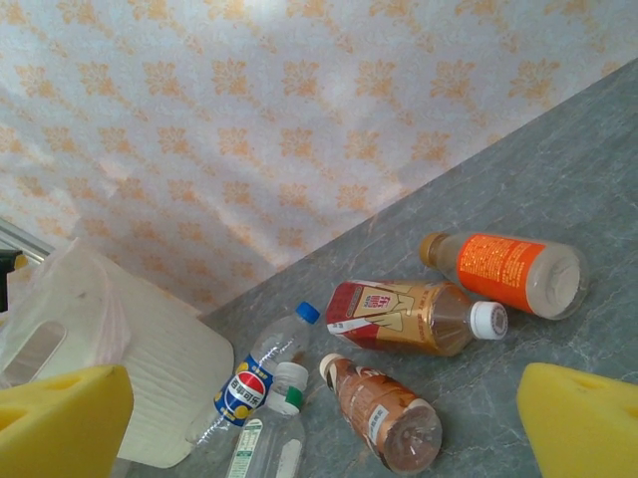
[INFO] forward reach from fingertips to the orange bottle at pixel (539, 278): 0.17 m
[INFO] claw tip to the Pepsi bottle at pixel (282, 343) distance: 0.41 m
[INFO] the blue cap ahead of fingertips along the approach axis: 0.34 m
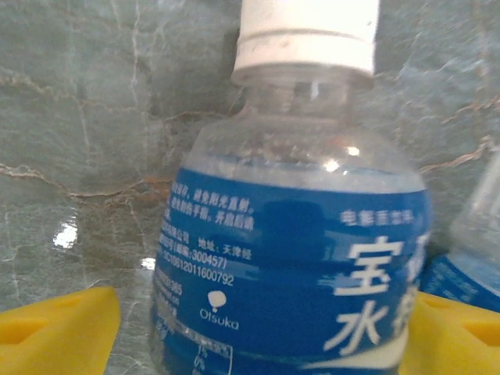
[INFO] claw tip to the blue-labelled bottle at pixel (295, 228) distance: 0.04 m
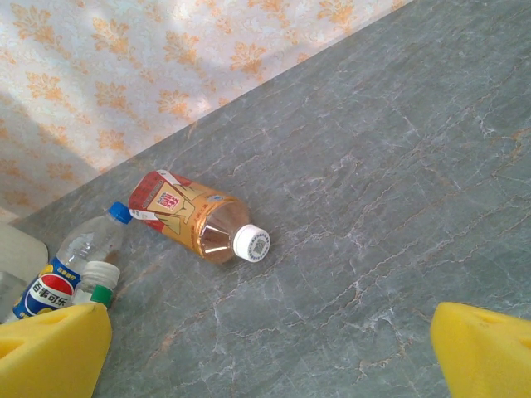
[INFO] claw tip to the orange label distance: 0.25 m
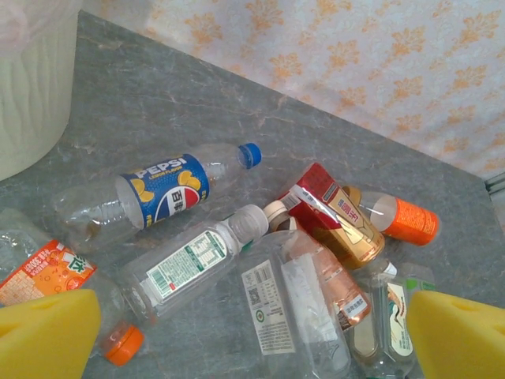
[INFO] claw tip to the orange-label bottle at pixel (55, 270) distance: 0.21 m
